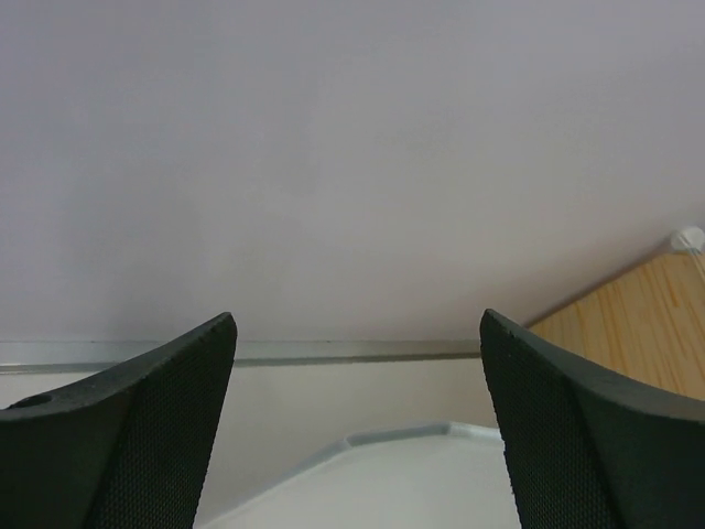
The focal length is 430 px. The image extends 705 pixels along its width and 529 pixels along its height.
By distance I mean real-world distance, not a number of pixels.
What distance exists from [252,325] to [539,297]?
1.276 ft

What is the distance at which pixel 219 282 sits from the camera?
1.202 ft

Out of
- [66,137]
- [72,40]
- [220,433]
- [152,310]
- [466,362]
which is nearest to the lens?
[72,40]

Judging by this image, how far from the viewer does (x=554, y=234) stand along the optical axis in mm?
444

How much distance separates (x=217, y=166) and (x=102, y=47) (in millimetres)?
86

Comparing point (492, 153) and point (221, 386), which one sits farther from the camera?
point (492, 153)

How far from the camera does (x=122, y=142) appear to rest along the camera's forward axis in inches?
8.99

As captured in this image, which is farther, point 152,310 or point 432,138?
point 152,310

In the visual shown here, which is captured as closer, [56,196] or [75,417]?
[75,417]

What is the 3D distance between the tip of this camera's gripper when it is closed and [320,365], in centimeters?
39.4

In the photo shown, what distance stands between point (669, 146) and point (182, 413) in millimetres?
416

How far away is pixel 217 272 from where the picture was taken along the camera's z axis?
354 mm

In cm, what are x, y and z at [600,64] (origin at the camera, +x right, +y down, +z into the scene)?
(14.8, -12.3, 26.1)

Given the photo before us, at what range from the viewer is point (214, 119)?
9.07 inches

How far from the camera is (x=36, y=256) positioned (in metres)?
0.286

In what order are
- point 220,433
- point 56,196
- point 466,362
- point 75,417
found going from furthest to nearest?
1. point 466,362
2. point 220,433
3. point 56,196
4. point 75,417

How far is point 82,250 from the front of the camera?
291 mm

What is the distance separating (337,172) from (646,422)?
0.815 feet

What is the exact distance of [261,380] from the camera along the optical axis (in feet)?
1.559

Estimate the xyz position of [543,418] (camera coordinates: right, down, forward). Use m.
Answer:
(0.041, 0.034, 0.096)

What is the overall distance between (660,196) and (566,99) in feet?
0.746

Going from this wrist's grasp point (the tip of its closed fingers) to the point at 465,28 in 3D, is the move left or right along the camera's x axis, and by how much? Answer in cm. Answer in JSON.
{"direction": "right", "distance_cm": 5.6}

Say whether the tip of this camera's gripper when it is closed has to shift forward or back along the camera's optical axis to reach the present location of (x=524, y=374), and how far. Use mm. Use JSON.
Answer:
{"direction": "back", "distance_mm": 43}

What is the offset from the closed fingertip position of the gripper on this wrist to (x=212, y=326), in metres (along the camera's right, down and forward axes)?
(-0.042, -0.001, -0.022)

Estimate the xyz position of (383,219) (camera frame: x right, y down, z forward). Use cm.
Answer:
(2.0, -3.7, 34.8)

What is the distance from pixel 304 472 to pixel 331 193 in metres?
0.302

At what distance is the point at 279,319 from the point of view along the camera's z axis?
45.1cm
